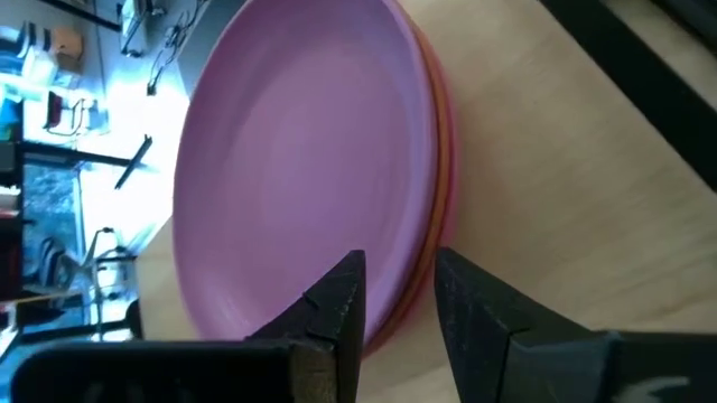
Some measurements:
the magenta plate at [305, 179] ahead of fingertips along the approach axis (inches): 4.0
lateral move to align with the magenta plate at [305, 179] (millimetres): 45 left
